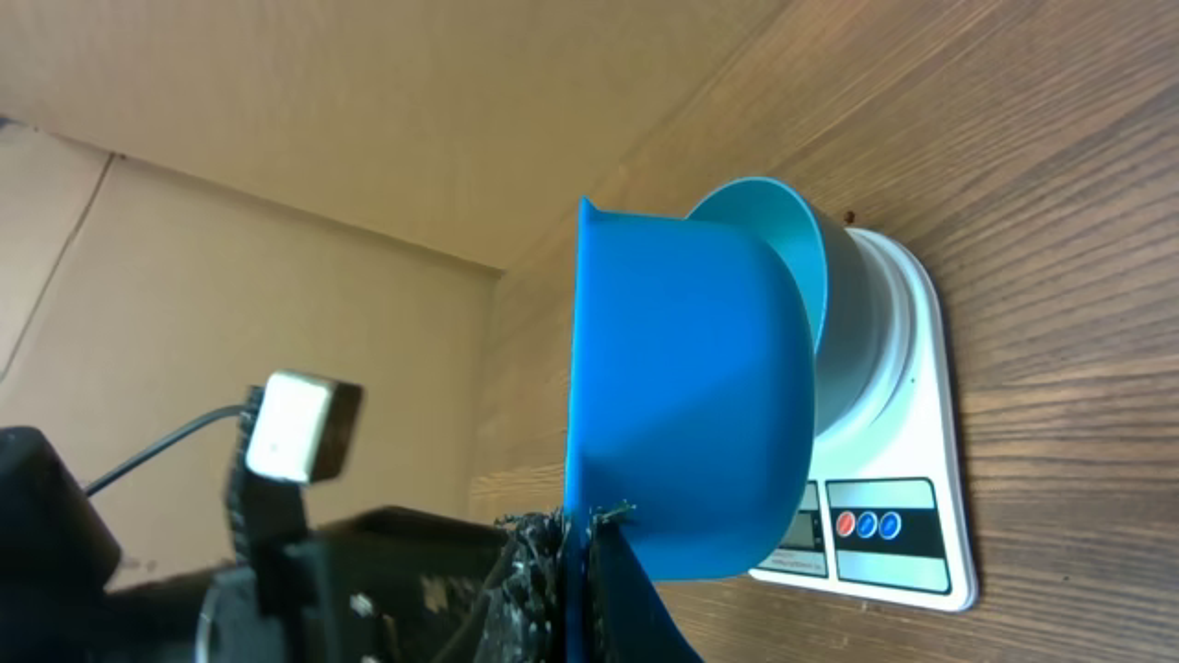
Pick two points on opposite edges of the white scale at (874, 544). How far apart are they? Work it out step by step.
Real size ≈ 15.8 cm
Edge pixels: (859, 596), (940, 314)
Apparent size = √((940 - 859)² + (596 - 314)²) = 293 px
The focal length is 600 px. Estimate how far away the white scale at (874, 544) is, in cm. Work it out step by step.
Depth = focal length × real size / apparent size = 600 × 15.8 / 293 = 32.4 cm
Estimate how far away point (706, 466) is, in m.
0.100
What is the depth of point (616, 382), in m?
0.100
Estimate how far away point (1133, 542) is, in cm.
23.8
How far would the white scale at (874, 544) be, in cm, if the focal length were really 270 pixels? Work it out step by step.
Depth = focal length × real size / apparent size = 270 × 15.8 / 293 = 14.6 cm
